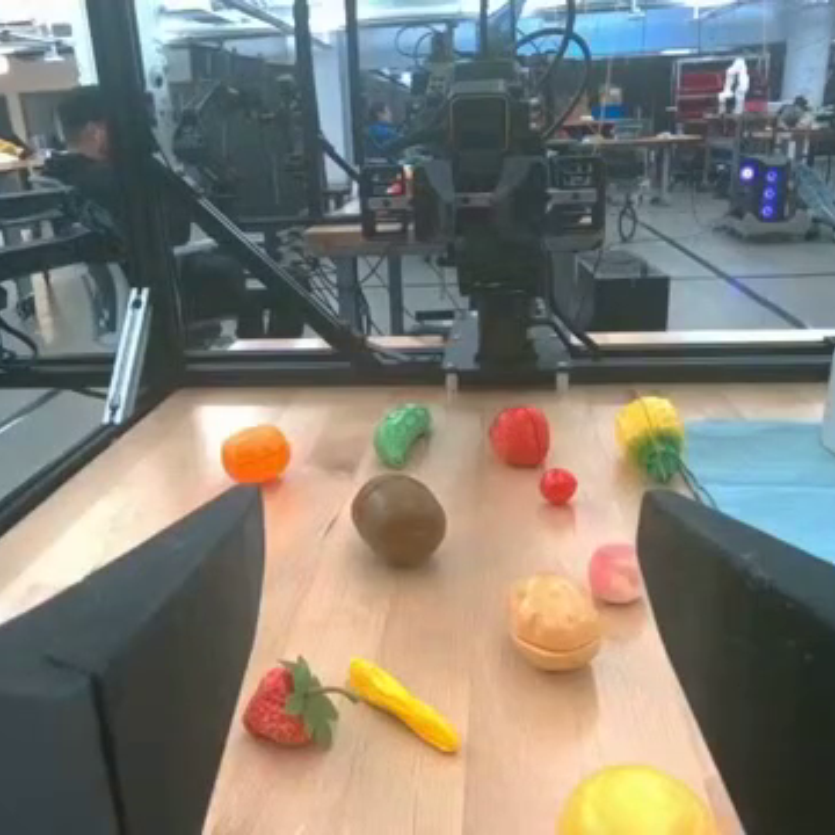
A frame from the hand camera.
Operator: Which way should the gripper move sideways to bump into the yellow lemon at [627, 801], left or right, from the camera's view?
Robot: right
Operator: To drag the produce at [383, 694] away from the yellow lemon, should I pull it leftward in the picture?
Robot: yes
